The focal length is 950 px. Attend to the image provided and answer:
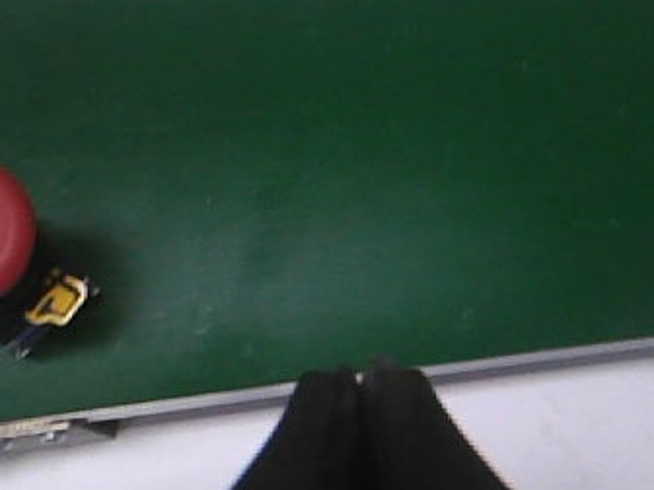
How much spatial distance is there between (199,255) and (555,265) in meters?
0.112

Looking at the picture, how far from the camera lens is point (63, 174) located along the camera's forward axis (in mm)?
303

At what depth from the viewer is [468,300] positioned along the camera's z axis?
0.298 meters

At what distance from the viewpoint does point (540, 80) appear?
0.316 meters

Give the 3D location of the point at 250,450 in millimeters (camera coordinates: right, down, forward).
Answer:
(-28, 75, 354)

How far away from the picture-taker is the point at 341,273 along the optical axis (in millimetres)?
299

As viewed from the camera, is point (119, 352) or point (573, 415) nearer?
point (119, 352)

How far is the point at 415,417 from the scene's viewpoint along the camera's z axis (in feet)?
0.342

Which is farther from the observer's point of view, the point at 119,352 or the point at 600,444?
the point at 600,444

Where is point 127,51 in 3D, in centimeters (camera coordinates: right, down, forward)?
(-6.5, -6.3, 31.4)

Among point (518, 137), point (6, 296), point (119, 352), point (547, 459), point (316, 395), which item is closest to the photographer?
point (316, 395)

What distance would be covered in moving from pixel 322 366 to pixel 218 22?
0.391 feet

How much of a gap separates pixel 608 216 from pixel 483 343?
5.9 cm

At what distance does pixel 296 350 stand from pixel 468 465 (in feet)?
0.663

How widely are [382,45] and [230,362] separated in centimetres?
11.6

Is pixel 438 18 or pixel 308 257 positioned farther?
pixel 438 18

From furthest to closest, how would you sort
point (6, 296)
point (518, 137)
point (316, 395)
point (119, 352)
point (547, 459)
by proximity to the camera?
point (547, 459)
point (518, 137)
point (119, 352)
point (6, 296)
point (316, 395)

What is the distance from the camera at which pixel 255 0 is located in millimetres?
319

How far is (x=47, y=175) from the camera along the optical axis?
0.303 meters

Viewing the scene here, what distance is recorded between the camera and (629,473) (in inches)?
14.03

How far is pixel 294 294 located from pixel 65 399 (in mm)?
74

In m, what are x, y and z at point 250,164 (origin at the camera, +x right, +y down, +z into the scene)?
(-0.025, -0.026, 0.306)

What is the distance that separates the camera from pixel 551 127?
0.312 m
